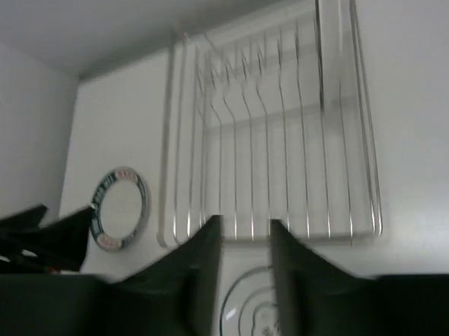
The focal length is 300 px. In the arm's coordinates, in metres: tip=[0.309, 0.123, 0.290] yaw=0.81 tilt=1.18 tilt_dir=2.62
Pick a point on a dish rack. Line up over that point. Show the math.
Dish rack: at (268, 139)
Going straight down, the gripper lands at: (358, 246)
Offset right in the picture ≈ -0.129 m
Offset up in the picture ≈ 0.181 m
Picture right, in the arm's axes = (cos(yaw), sin(yaw)) = (cos(0.81), sin(0.81)) = (0.689, 0.724)
Picture up, in the arm's axes = (-sin(yaw), cos(yaw)) = (-0.724, 0.689)
Move = offset right * picture right + offset up * picture up = -0.129 * (0.689, 0.724) + 0.181 * (-0.724, 0.689) = (-0.220, 0.031) m
Goal = tip + move = (0.309, 0.123) + (-0.220, 0.031) = (0.089, 0.154) m
Length of the move = sqrt((-0.220)^2 + 0.031^2) = 0.222 m
Lined up before moving (within 0.02 m)? 0.222 >= 0.02, so no
